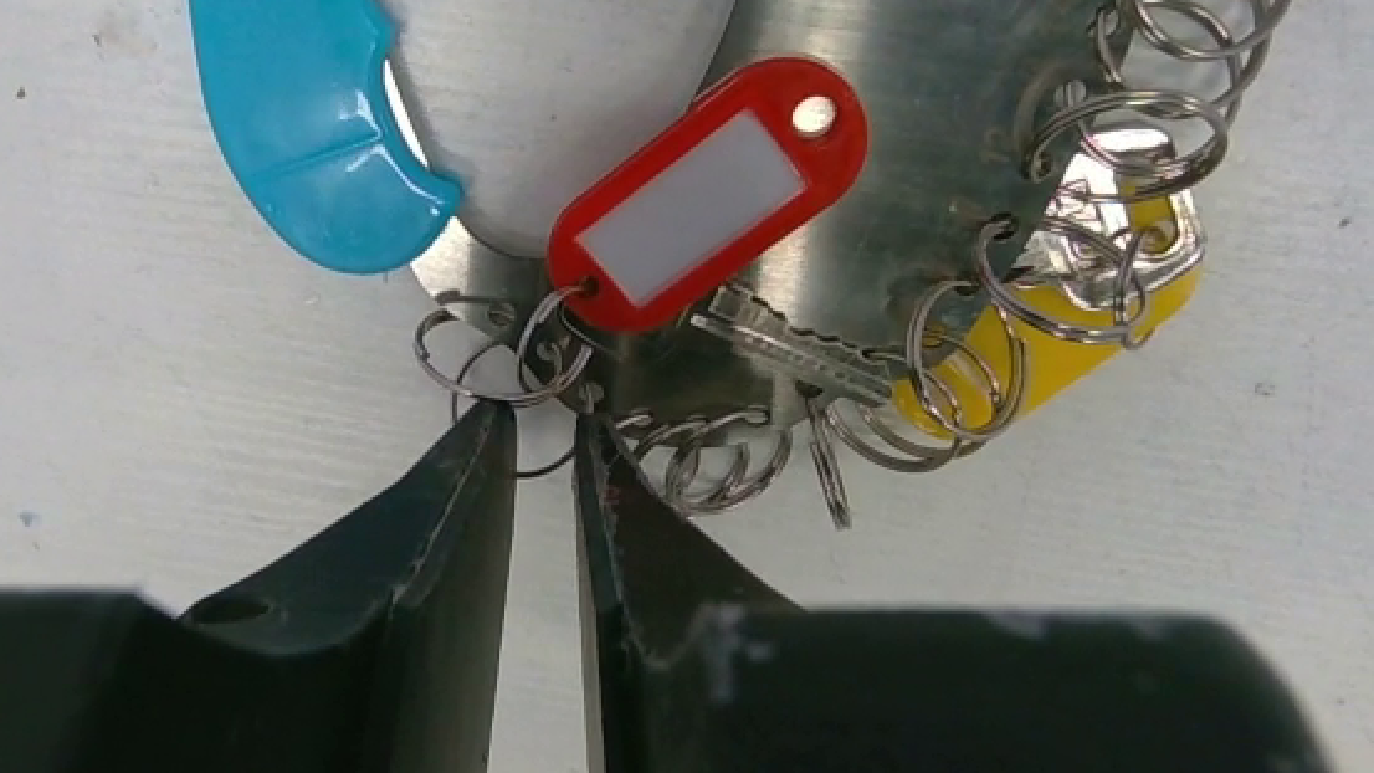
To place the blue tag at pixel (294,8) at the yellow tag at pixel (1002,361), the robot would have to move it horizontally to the right in the image.
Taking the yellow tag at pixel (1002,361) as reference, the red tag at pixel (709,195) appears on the left side in the photo.
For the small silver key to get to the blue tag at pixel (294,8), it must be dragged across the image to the left.
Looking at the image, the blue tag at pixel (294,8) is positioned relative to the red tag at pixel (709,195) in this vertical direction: up.
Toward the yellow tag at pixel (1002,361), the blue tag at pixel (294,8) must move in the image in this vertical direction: down.
